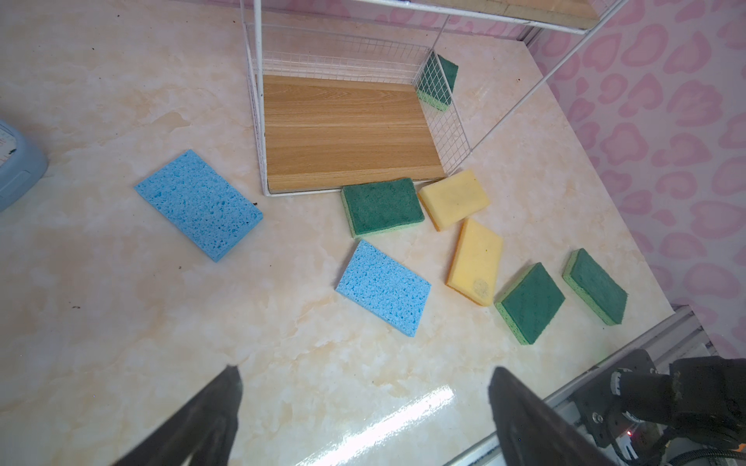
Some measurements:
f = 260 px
the blue sponge at x=197, y=204 left or right of hand = Left.
the blue sponge at x=197, y=204 forward offset from the gripper tips along the gripper's pointing direction = 23.0 centimetres.
